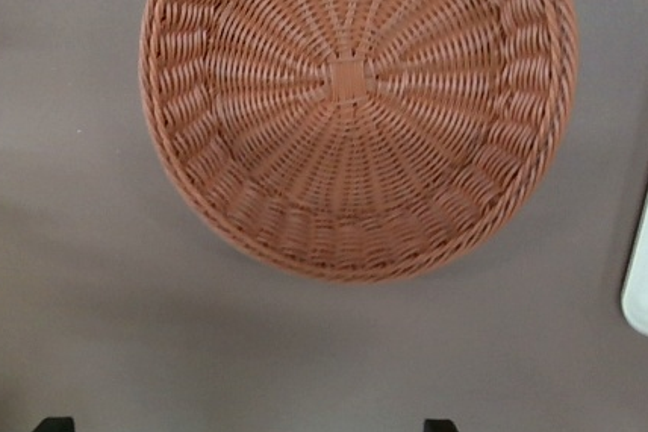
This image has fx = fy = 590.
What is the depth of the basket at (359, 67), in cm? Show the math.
Real size ≈ 28.8 cm
Opposite edges: (141, 74), (574, 74)
Size in the image = 574 - 141 = 433 px
Distance = focal length * real size / size in the image = 590 * 28.8 / 433 = 39.2 cm
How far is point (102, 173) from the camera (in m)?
0.506
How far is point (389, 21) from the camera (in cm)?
41.7
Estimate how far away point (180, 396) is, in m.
0.582
